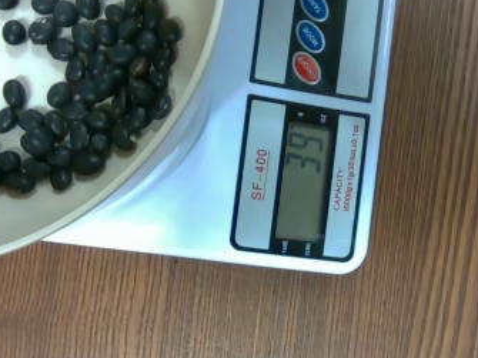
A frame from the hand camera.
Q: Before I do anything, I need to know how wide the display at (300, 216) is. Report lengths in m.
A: The display at (300, 216): about 0.020 m.
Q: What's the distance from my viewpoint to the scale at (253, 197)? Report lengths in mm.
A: Roughly 201 mm from the viewpoint.
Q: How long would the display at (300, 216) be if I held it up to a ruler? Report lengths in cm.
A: Maybe 5.2 cm.
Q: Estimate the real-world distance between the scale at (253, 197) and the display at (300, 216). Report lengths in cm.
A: Around 2.2 cm, point to point.
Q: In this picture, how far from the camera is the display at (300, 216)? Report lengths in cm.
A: Maybe 20.5 cm.
